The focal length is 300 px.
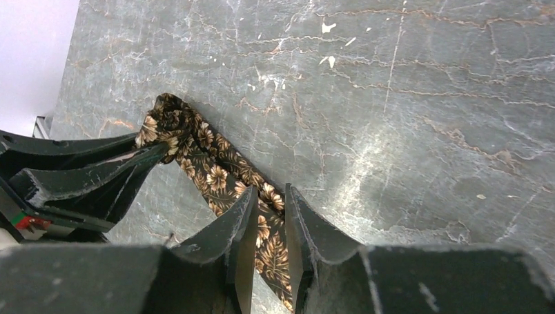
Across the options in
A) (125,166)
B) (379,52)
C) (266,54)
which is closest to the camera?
(379,52)

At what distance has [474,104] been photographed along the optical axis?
0.156m

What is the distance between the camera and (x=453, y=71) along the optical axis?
0.534ft

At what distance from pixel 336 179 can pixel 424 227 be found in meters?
0.060

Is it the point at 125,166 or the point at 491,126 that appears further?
the point at 125,166

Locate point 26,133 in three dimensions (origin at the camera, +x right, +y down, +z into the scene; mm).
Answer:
(-530, -49, 618)

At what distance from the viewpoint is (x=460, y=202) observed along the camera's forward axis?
0.158 metres

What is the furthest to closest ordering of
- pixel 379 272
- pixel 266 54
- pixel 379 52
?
pixel 266 54 → pixel 379 52 → pixel 379 272

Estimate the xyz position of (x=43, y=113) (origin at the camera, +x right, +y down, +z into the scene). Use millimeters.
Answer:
(-492, -91, 615)

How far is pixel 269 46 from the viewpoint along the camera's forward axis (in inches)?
9.55

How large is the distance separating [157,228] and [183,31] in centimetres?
21.6

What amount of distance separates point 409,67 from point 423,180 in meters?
0.067

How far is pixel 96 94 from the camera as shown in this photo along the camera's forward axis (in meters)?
0.443

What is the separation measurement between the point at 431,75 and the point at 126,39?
38.1 cm

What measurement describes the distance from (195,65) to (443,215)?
0.254 meters

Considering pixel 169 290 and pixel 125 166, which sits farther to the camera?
pixel 125 166

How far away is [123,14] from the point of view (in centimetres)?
40.2

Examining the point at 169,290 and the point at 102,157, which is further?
the point at 102,157

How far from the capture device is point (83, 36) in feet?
1.600

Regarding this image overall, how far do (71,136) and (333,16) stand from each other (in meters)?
0.491

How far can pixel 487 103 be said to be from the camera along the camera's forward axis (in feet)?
0.501

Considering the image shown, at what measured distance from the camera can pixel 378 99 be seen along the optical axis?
187mm

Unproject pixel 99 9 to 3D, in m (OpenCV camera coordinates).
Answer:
(-0.275, -0.227, 0.454)
